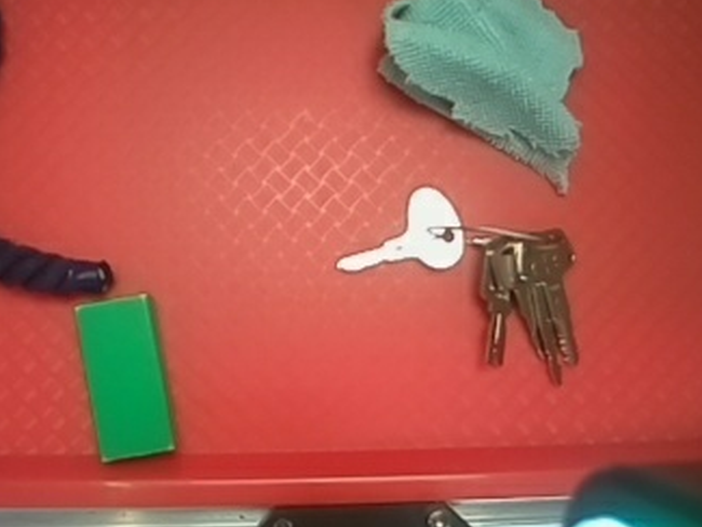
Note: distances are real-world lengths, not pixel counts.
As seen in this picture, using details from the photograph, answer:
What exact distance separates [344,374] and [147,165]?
0.119m

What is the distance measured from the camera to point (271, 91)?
30.2 cm

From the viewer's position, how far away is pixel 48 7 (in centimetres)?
30.1

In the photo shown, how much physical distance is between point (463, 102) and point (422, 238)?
5.8cm

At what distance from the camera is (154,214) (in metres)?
0.292

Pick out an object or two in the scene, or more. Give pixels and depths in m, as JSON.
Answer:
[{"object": "cloth", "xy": [489, 63], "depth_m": 0.295}]

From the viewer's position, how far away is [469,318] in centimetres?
29.6

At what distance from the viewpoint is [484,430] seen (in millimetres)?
290

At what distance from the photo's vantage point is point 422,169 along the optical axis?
0.990 feet

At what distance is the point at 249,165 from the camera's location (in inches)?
11.70

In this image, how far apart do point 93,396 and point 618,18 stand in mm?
271

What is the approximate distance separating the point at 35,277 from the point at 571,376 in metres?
0.222

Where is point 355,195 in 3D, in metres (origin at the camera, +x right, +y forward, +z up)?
(0.002, 0.299, 0.028)

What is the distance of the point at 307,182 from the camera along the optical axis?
298mm

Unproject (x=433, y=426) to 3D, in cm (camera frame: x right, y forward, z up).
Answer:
(3.4, 28.8, -6.6)
